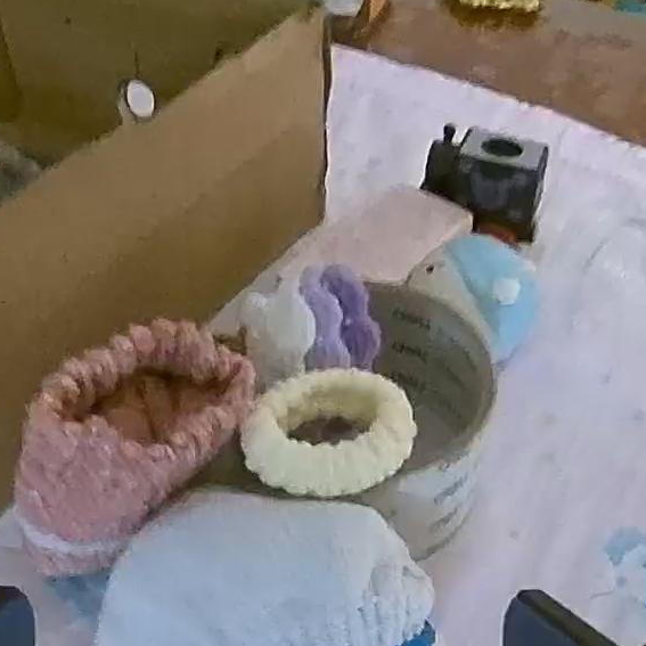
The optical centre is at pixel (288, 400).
**Question:** how far is the pink knitted pouch from the camera along each axis (x forward, y right, z down)? give three numbers in cm.
**Answer:** (22.1, -3.1, 0.1)

